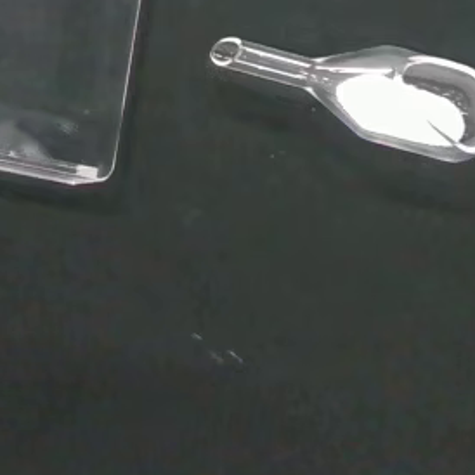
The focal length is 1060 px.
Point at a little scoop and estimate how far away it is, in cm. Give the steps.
Location: (404, 99)
Opposite edges: (345, 124), (366, 48)
Apparent size = sqrt((366 - 345)**2 + (124 - 48)**2) = 79 px
Actual size ~ 2.8 cm
Distance = focal length * actual size / apparent size = 1060 * 2.8 / 79 = 37.6 cm
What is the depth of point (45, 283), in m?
0.350
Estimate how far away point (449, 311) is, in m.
0.370
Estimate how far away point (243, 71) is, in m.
0.389
